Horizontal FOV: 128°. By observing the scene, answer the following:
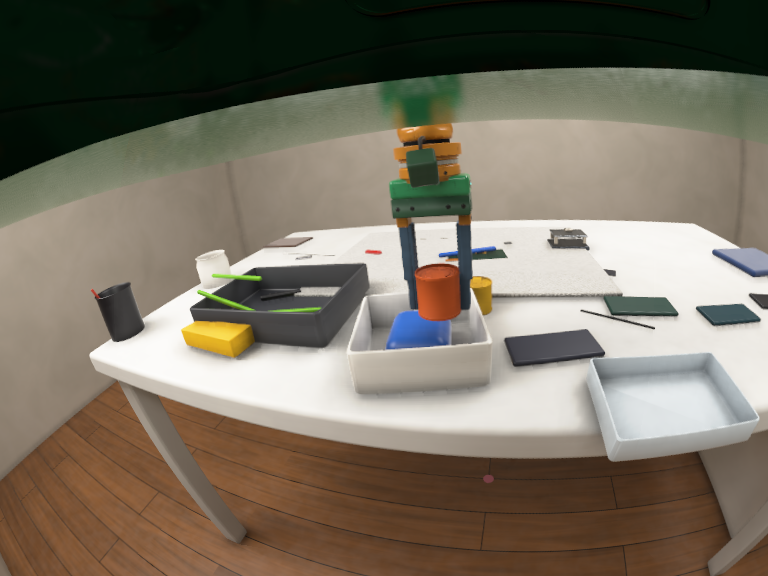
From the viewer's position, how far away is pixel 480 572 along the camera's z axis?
0.698 m

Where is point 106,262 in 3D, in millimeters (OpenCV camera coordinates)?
(-1828, -168, 1749)

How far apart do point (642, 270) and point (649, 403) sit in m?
0.454

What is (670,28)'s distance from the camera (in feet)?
0.203

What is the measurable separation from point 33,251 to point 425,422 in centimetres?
225.0

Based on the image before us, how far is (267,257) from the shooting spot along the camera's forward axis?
106.5 centimetres

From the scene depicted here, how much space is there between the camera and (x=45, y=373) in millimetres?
1268

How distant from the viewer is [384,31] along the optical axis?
0.092m

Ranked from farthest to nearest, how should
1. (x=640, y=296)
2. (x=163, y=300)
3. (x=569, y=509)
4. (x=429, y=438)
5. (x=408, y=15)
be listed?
(x=163, y=300) > (x=569, y=509) > (x=640, y=296) > (x=429, y=438) > (x=408, y=15)

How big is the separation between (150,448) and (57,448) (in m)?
0.729

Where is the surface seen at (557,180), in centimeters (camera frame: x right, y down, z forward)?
(126.0, -78.1, 220.0)

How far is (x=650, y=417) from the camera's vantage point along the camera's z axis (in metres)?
0.263

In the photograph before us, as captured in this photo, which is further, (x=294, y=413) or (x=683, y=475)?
(x=683, y=475)

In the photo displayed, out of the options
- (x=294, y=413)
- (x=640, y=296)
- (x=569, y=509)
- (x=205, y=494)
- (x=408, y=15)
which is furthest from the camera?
(x=569, y=509)

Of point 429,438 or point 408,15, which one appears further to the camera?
point 429,438

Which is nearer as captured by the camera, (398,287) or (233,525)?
(398,287)

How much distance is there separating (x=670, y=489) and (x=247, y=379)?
1.316 m

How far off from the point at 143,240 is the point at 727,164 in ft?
14.939

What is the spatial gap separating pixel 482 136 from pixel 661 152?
1.425 meters

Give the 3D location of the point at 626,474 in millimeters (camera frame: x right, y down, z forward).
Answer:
(840, 646, 861)

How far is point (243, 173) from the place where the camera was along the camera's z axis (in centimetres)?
288.2

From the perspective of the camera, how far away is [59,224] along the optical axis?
4.546 feet

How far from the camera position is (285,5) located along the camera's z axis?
9.4 centimetres
